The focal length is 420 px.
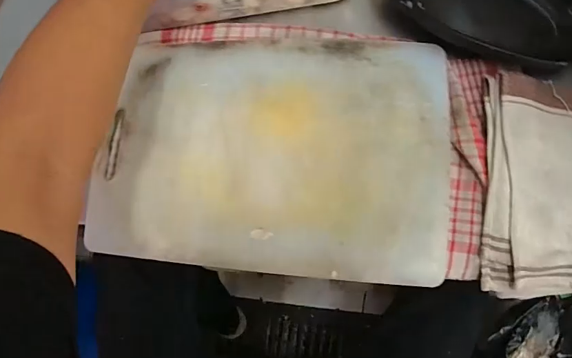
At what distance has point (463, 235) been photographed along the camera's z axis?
1.157ft

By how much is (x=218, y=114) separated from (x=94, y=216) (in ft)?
0.54

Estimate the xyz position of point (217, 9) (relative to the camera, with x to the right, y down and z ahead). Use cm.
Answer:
(-6.5, -17.2, 40.0)

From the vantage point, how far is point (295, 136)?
384 millimetres

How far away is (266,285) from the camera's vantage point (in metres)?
1.03

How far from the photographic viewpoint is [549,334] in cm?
82.8

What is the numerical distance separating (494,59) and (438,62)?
6.3 centimetres

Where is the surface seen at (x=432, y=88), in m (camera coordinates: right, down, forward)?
(0.138, -0.085, 0.373)

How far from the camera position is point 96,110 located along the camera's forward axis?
0.790 feet

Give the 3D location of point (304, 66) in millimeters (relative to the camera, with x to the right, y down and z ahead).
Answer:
(19, -107, 394)

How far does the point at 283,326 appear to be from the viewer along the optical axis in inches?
39.91

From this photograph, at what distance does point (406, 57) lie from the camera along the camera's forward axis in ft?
1.25

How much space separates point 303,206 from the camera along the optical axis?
372mm

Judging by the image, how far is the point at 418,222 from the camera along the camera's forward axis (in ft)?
1.17
